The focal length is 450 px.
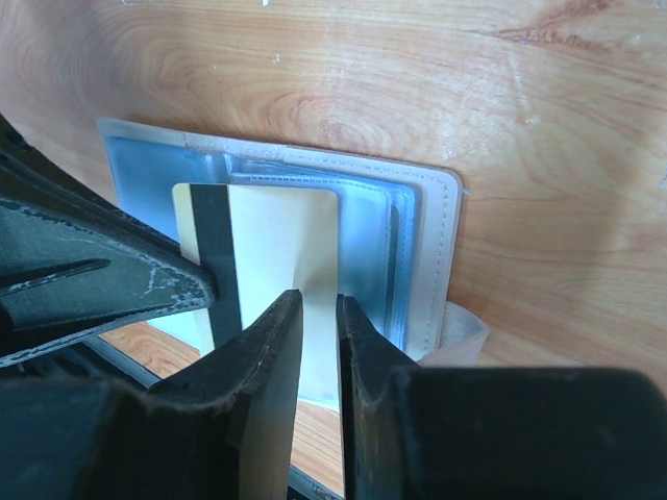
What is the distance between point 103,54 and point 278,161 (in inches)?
3.91

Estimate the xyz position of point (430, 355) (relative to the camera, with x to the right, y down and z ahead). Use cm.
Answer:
(3.1, 3.3, 14.0)

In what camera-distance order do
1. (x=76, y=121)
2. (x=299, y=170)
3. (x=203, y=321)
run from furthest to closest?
(x=76, y=121) → (x=203, y=321) → (x=299, y=170)

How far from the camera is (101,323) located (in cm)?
15.1

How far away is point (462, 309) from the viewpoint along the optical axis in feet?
0.44

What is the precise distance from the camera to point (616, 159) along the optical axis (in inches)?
3.94

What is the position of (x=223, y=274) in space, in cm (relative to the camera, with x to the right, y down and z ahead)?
(-3.9, 0.9, 15.8)

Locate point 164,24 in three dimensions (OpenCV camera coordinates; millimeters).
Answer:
(-61, -82, 160)

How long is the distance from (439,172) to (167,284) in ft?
0.31

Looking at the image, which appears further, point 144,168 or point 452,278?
point 144,168

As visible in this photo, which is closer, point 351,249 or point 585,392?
point 585,392

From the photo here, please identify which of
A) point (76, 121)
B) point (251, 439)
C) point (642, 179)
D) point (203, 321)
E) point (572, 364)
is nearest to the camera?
point (251, 439)

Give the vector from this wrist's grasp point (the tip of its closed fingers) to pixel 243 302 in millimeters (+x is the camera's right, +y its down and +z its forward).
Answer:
(-28, 2, 13)

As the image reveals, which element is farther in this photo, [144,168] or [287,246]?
[144,168]

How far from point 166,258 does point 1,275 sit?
0.05 m

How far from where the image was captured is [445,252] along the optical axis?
0.421ft

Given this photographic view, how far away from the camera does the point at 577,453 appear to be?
3.0 cm

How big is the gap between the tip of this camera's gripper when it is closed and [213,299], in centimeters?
3.7

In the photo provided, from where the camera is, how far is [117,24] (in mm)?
174

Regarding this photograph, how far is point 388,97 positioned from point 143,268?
0.09 metres

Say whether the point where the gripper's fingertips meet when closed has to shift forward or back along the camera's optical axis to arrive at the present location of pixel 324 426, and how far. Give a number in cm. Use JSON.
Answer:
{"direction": "forward", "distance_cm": 4.7}

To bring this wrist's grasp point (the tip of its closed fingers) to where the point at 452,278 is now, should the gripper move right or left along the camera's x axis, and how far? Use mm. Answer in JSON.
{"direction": "right", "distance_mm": 41}

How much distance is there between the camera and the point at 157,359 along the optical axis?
0.855 ft

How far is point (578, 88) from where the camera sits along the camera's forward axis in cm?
9.9

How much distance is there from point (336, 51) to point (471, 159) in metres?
0.05

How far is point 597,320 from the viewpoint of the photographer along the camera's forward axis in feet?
0.38

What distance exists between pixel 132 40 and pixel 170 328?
13.4cm
